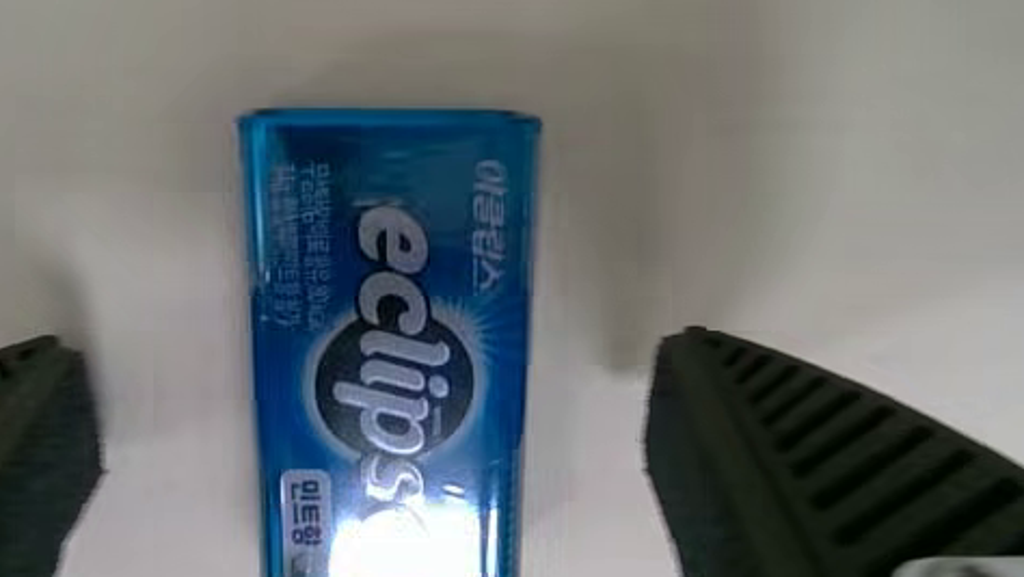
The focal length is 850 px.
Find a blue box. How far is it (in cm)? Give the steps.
Position in the image: (389, 215)
Opposite edges: (253, 378), (523, 378)
Size in the image = 523 - 253 = 270 px
Real size ≈ 3.6 cm
Distance = focal length × real size / size in the image = 850 × 3.6 / 270 = 11.3 cm
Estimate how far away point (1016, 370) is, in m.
0.141
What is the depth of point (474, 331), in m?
0.110
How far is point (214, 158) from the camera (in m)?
0.117
